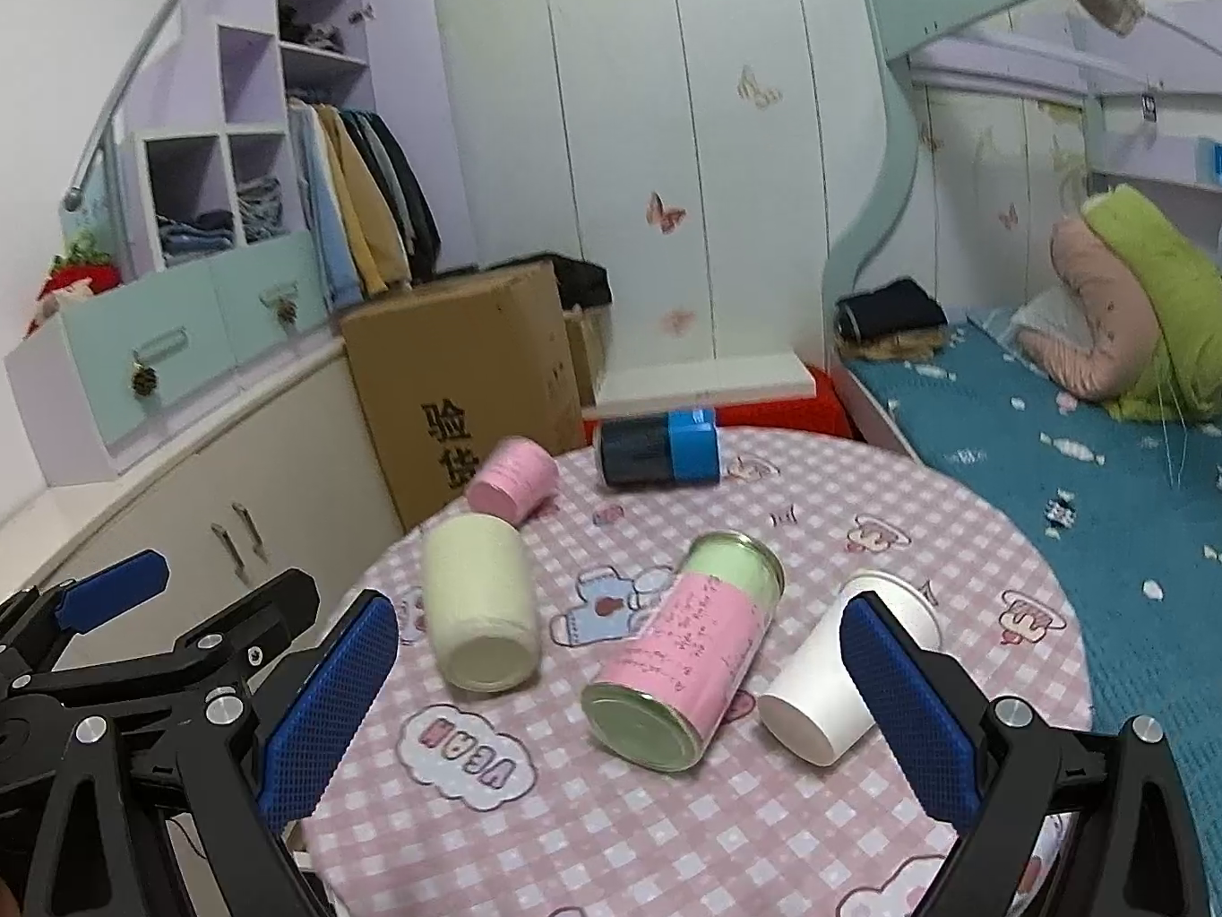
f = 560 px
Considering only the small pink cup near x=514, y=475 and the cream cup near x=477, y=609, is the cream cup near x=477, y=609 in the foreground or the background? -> the foreground
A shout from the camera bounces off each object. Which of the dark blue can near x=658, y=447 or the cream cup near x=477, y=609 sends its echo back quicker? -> the cream cup
